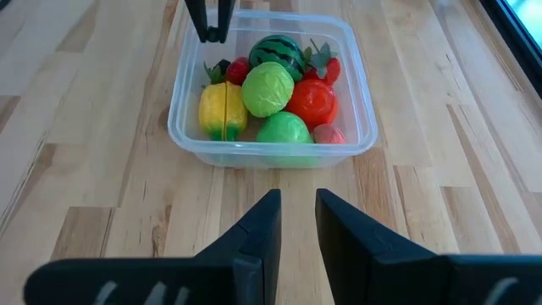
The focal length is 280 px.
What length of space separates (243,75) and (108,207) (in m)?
0.18

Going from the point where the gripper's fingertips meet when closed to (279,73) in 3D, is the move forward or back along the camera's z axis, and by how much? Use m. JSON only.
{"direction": "forward", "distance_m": 0.138}

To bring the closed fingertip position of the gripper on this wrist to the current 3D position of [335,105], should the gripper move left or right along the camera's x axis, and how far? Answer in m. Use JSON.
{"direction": "right", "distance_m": 0.053}

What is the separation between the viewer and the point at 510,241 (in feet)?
0.88

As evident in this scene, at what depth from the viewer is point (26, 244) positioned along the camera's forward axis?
226 millimetres

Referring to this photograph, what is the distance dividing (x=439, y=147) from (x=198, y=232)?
10.99 inches

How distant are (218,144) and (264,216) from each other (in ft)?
0.48

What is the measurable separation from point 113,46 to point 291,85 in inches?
9.79

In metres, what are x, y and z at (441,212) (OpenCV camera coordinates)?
(0.170, 0.058, 0.277)

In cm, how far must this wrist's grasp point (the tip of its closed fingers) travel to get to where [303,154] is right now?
11.0

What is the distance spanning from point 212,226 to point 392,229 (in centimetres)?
16.9

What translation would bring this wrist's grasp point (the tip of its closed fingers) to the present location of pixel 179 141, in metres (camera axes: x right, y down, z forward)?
(-0.084, -0.029, 0.105)

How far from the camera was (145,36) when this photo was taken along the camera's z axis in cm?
36.0

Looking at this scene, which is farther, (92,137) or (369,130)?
(92,137)

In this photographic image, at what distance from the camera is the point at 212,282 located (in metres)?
0.04

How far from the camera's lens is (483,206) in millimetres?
284

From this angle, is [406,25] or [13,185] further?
[406,25]

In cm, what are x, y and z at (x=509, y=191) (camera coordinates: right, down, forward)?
(25.6, 4.0, 29.6)

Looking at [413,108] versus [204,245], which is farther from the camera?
[413,108]

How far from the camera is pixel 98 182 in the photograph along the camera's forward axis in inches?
10.11

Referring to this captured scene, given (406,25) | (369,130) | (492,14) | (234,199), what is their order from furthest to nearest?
(492,14)
(406,25)
(234,199)
(369,130)

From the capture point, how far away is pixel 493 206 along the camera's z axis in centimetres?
28.6

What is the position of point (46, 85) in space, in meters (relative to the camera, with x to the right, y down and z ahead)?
(-0.254, -0.077, 0.306)

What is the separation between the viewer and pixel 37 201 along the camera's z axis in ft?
0.80

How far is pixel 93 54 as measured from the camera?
0.34 m

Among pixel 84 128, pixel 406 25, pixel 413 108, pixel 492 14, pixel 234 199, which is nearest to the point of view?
pixel 234 199

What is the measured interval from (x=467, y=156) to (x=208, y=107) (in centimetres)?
29.2
